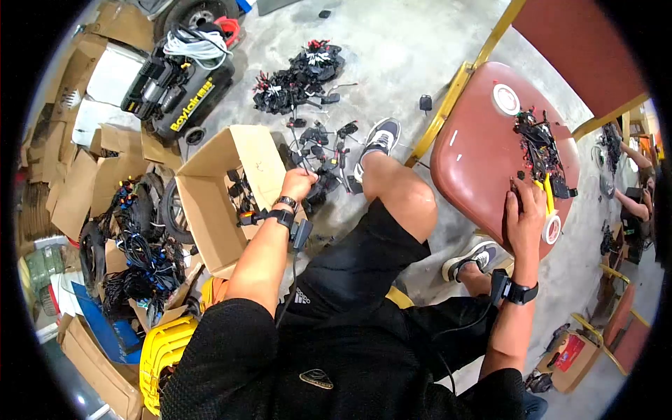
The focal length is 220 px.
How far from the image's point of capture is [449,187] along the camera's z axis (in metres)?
0.352

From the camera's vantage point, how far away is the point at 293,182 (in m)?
0.482

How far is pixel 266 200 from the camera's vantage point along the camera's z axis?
581mm

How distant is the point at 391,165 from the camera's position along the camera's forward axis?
433mm

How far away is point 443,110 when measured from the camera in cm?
38.2

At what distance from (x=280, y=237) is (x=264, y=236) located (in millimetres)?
32

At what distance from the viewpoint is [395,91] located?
0.763 metres

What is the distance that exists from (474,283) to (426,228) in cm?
38.7

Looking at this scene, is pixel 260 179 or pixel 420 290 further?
pixel 420 290

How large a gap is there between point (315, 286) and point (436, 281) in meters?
0.626

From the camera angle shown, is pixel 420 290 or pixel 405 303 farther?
pixel 420 290

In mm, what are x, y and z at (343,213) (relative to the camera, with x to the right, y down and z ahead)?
(9, 1, 836)

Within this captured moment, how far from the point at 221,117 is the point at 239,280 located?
3.026 ft

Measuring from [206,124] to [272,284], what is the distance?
3.262 feet

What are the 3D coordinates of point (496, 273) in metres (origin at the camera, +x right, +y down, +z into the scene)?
(0.291, 0.111, 0.314)

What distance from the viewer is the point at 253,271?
321mm

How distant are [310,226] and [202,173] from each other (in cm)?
55.3

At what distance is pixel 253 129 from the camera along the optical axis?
0.617 metres

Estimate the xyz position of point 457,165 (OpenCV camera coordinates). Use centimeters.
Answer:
(20.6, -8.6, 33.6)

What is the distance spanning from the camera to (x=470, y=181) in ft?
1.105
